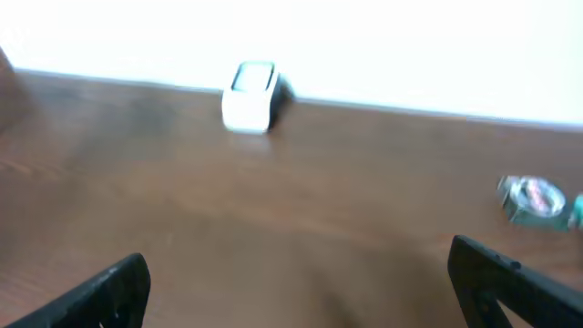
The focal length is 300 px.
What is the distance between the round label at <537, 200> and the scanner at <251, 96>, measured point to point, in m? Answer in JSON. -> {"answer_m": 0.436}
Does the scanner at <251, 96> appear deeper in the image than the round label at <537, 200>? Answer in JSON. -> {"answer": true}
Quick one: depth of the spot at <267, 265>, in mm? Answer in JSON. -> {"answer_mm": 330}
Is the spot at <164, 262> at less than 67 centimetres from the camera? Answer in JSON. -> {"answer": true}
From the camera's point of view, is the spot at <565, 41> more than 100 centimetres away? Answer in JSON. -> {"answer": false}
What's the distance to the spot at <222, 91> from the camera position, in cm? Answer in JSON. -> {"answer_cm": 68.3}
